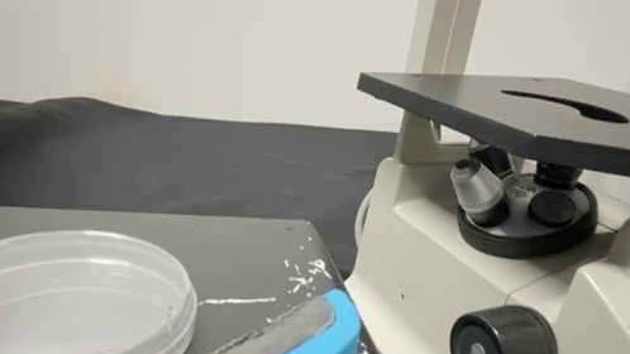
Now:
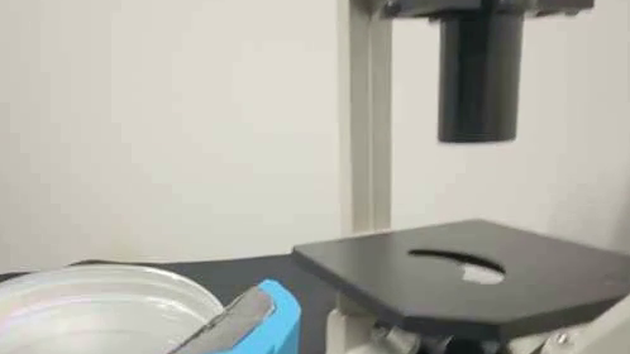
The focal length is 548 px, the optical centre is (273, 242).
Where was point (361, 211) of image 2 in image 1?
[438, 49]
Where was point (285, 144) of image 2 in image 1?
out of view
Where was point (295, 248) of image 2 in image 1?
[364, 74]
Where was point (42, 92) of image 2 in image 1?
out of view
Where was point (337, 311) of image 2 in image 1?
[393, 158]
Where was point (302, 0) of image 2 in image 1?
out of view
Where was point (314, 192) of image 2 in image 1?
[343, 57]
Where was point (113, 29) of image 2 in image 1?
out of view
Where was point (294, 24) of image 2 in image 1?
out of view
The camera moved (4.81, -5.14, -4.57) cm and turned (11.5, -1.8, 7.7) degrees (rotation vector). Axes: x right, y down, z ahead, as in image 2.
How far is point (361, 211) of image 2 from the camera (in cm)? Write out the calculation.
In image 1: (438, 49)
Lens distortion: small
Without the rotation = (438, 49) rotated by (-11.5, 1.8, -7.7) degrees = (429, 144)
Shift in x = 429 - 361 = 68 px
Pixels from centre = 429 - 273 = 156 px
Depth = (focal length · move right - pixels from centre · move ahead) / shift = (548 · 4.81 - 156 · (-4.57)) / 68 = (2635.88 - (-712.92)) / 68 = 3348.8 / 68 = 49.2 cm
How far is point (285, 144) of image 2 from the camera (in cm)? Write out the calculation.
In image 1: out of view, so can't triangulate
Depth by eye ≈ 113.1 cm
